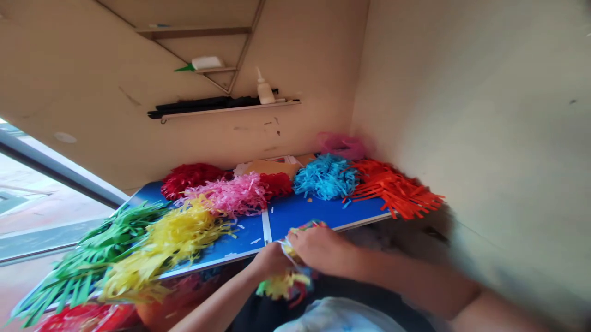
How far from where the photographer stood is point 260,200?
56.7cm

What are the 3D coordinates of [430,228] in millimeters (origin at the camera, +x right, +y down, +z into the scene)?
(512, 323, 566)

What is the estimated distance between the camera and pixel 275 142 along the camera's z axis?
818 mm

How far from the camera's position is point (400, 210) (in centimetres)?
48.7

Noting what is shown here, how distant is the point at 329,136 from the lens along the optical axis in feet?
2.490

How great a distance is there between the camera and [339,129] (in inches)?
33.75

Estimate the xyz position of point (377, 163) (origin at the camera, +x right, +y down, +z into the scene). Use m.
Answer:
(0.351, -0.012, 0.654)

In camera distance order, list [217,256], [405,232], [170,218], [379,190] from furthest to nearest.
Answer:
[405,232] > [379,190] > [170,218] > [217,256]

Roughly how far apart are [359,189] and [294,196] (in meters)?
0.256

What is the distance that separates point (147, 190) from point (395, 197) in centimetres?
109.4

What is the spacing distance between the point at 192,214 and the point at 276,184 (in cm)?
31.9

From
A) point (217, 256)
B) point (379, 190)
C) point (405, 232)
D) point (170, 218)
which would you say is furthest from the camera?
point (405, 232)

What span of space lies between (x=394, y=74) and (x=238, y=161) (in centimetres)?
92.8

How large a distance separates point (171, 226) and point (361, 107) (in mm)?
980

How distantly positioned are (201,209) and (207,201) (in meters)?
0.053

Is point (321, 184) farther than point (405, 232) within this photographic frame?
No

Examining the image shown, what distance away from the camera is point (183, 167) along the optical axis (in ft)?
2.402

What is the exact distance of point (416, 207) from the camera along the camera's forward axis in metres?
0.490

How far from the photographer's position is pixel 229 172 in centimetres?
77.2

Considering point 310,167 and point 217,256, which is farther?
point 310,167

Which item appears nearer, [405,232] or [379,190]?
[379,190]

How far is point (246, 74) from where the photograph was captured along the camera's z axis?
553 mm

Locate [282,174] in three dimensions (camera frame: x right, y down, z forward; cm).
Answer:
(-8.0, 5.5, 69.1)
